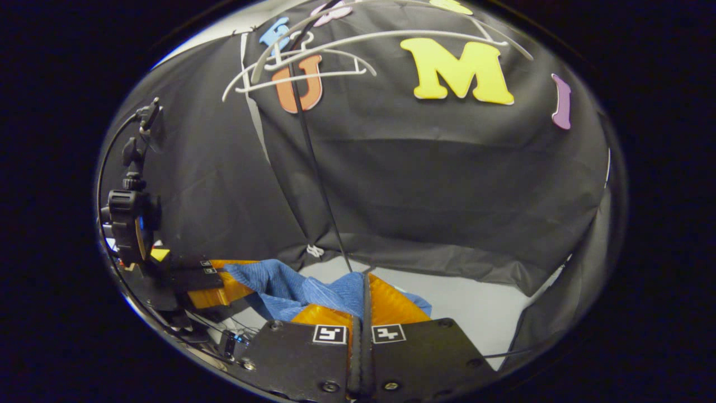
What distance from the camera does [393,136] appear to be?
571 millimetres

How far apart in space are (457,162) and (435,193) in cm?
17.0

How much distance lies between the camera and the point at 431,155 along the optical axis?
564 mm

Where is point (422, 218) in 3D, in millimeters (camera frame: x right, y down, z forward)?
(287, 67, 787)

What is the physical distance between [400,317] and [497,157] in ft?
2.122

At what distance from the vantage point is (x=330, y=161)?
0.728 metres

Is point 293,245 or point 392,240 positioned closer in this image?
point 392,240

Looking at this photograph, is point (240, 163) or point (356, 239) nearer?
point (240, 163)

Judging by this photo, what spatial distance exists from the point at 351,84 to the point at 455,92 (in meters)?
0.358

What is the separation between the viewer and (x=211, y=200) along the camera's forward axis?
0.813m

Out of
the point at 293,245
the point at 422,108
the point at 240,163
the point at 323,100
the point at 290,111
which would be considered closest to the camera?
the point at 422,108

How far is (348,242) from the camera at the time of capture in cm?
108.5

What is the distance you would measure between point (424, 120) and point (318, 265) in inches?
45.23

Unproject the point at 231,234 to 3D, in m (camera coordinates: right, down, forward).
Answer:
(-0.875, 0.226, 0.979)

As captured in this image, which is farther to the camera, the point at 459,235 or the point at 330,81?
the point at 459,235

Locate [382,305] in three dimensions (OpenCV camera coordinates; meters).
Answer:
(0.013, 0.066, 0.088)

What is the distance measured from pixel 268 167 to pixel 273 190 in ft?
0.488

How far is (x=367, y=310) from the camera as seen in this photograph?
0.276 feet

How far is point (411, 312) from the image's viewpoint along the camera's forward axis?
79 millimetres

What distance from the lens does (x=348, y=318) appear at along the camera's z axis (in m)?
0.077

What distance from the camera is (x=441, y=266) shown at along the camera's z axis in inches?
36.80

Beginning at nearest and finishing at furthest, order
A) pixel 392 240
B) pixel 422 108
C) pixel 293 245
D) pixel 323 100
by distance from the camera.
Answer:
1. pixel 422 108
2. pixel 323 100
3. pixel 392 240
4. pixel 293 245

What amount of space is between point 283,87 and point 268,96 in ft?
0.390
